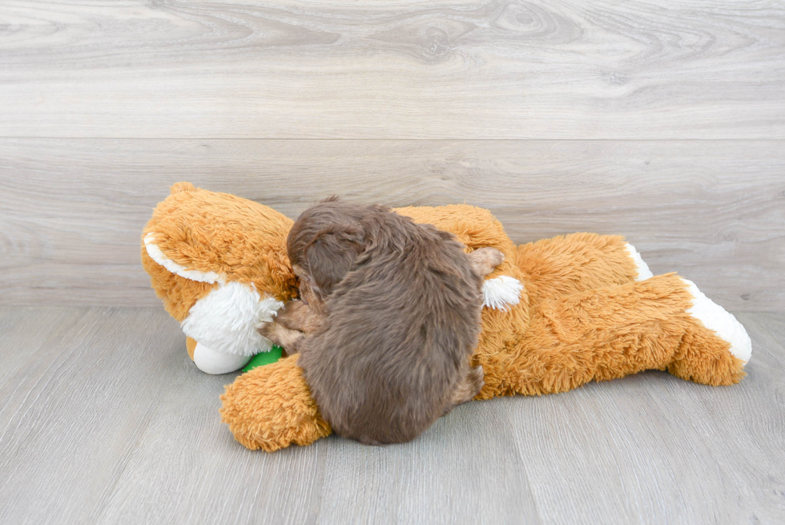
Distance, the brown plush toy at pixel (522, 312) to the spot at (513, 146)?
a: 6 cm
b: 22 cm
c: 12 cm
b

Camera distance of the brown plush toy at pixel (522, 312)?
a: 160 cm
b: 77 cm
b

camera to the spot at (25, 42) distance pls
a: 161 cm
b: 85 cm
b

